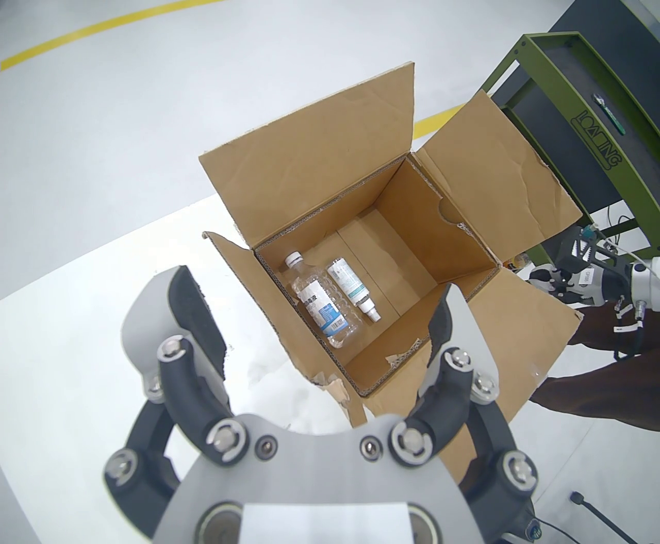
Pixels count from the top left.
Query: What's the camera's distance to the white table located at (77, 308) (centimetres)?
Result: 39.5cm.
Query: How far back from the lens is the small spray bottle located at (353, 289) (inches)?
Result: 18.0in.
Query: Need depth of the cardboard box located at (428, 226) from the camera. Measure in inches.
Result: 17.7in.
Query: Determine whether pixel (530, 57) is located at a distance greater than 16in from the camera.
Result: Yep.
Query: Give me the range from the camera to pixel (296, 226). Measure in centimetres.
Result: 34.0cm.
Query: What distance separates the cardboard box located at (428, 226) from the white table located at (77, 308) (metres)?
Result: 0.632m.
